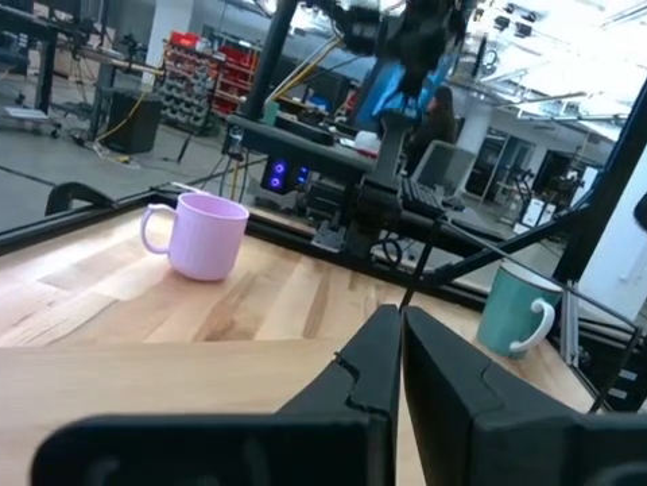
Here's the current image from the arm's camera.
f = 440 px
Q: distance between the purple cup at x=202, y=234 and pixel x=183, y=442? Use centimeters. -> 52.5cm
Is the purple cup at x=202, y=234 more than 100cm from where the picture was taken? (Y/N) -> N.
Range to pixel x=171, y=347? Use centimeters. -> 37.7cm or so.
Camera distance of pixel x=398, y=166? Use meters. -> It's about 0.739m away.
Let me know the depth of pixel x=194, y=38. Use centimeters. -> I'd say 524.9cm.
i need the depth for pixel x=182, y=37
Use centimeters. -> Estimated at 525.7cm.
